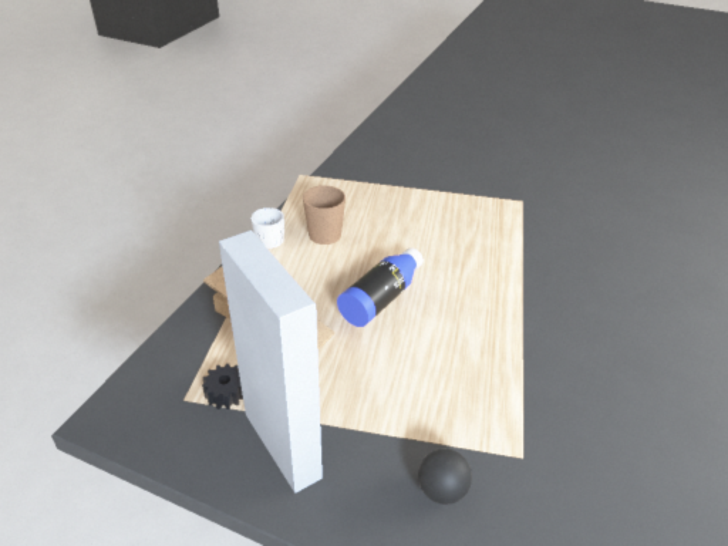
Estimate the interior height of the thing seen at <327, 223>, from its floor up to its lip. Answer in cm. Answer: 6
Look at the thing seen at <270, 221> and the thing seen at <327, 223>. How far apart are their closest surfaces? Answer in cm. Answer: 3
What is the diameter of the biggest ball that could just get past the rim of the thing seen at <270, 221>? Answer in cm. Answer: 4
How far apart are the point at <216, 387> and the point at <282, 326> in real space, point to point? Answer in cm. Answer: 26
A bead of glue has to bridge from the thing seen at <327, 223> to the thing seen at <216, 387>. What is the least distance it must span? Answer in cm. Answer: 27
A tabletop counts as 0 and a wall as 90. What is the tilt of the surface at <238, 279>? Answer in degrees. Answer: 89
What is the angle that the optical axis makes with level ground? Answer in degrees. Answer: 40
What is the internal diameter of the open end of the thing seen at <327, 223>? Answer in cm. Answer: 6
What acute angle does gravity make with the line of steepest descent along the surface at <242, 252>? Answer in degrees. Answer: 90
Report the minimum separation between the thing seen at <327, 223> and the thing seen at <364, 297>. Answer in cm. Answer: 10
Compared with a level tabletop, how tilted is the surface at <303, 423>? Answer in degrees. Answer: 90
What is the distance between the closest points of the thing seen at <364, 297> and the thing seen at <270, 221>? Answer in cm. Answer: 16
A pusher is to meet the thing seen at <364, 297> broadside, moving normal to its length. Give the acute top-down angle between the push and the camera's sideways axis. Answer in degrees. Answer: 36
